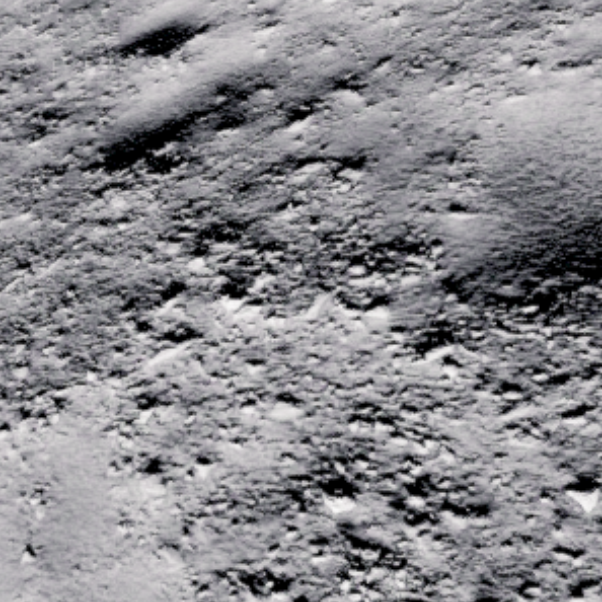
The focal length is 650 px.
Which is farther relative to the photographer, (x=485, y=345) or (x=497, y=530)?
(x=485, y=345)

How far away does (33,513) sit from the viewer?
2106 millimetres

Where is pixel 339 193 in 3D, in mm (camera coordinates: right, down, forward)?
(129, -422, 2708)

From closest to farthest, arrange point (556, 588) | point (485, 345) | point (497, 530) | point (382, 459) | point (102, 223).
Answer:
1. point (556, 588)
2. point (497, 530)
3. point (382, 459)
4. point (485, 345)
5. point (102, 223)

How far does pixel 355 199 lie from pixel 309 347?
2.29ft

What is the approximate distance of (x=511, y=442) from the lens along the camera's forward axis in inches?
76.1

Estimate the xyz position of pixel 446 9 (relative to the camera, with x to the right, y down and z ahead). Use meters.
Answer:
(0.65, -1.37, 3.34)

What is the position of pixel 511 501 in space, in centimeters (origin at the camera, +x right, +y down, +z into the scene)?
(54, 54, 183)

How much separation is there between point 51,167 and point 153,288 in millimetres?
1435

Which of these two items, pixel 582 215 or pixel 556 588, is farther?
pixel 582 215

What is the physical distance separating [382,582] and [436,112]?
190 centimetres

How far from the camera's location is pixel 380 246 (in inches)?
97.9

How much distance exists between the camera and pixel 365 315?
2.31 metres

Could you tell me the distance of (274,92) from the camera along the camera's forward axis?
3.35 metres

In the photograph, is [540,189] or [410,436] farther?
[540,189]

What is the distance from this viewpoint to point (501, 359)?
2098mm

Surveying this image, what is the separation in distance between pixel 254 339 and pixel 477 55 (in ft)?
5.33

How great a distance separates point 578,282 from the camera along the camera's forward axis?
7.24ft

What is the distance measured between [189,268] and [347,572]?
137cm

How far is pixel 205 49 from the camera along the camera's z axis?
3831 mm

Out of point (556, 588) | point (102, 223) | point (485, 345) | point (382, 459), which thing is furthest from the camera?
point (102, 223)

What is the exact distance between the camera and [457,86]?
115 inches

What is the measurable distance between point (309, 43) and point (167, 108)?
82 cm
